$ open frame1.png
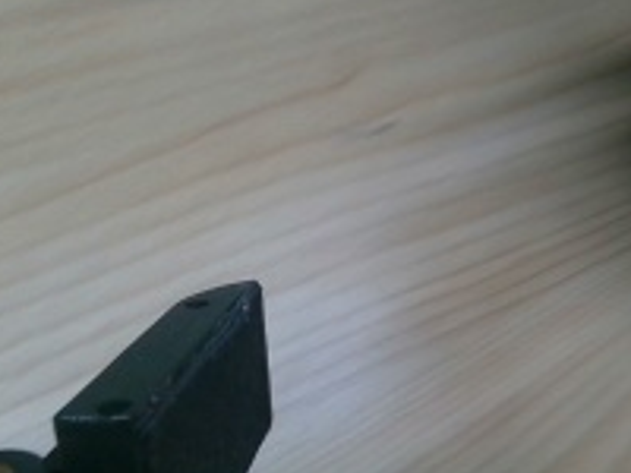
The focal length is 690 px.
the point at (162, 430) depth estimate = 7.2 centimeters.
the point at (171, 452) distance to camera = 7.4 centimeters.
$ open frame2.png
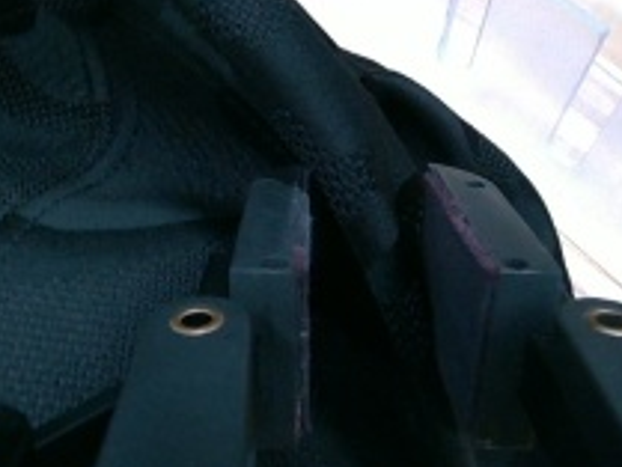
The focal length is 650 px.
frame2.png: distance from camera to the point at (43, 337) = 9.5 centimeters.
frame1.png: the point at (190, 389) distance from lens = 7.9 centimeters.
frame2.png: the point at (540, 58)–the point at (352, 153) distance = 9.7 centimeters.
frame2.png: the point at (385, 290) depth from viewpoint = 9.0 centimeters.
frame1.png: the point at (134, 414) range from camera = 7.0 centimeters.
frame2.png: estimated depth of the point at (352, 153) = 8.8 centimeters.
